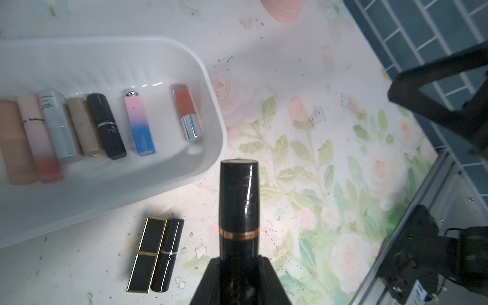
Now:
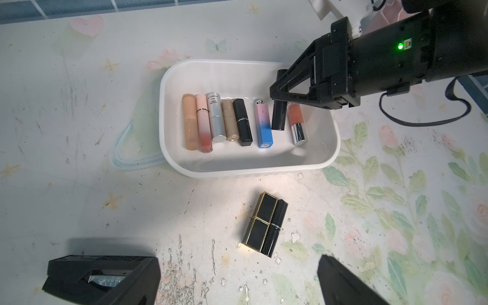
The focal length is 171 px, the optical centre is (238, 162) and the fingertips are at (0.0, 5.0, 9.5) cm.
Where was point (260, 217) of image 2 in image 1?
[145, 250]
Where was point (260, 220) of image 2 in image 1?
[145, 254]
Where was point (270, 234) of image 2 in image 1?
[161, 266]
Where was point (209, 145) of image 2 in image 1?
[54, 171]
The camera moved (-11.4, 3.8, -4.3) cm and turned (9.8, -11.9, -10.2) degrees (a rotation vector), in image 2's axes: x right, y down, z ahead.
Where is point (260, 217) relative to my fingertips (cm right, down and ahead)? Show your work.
Match in image 1: (145, 250)
Lens distortion: small
With the camera's turn undone = (145, 250) rotated by (-9.8, 11.9, 10.2) degrees = (164, 264)
Disparity in x = 164 − 260 = -96 px
Pixels from centre = 164 − 238 = -74 px
Depth = (focal length × move right − pixels from centre × move ahead) ÷ disparity = (171 × (-11.4) − (-74) × (-4.3)) ÷ (-96) = (-1949.4 − 318.2) ÷ (-96) = -2267.6 ÷ (-96) = 23.6 cm
Right of the camera ≈ 3.1 cm
Down from the camera ≈ 7.0 cm
From the fingertips = (right, down, depth) − fingertips = (3.1, 7.0, 23.6) − (0.0, 5.0, 9.5) = (3.1, 2.0, 14.1) cm
Between the fingers? no
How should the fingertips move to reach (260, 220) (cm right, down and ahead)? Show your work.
Match in image 1: (145, 254)
Lens distortion: small
With the camera's turn undone = (145, 254) rotated by (-9.8, 11.9, 10.2) degrees = (163, 268)
Disparity in x = 163 − 260 = -97 px
Pixels from centre = 163 − 238 = -75 px
Depth = (focal length × move right − pixels from centre × move ahead) ÷ disparity = (171 × (-11.4) − (-75) × (-4.3)) ÷ (-97) = (-1949.4 − 322.5) ÷ (-97) = -2271.9 ÷ (-97) = 23.4 cm
Right of the camera ≈ 3.1 cm
Down from the camera ≈ 7.4 cm
From the fingertips = (right, down, depth) − fingertips = (3.1, 7.4, 23.4) − (0.0, 5.0, 9.5) = (3.1, 2.4, 13.9) cm
Between the fingers? no
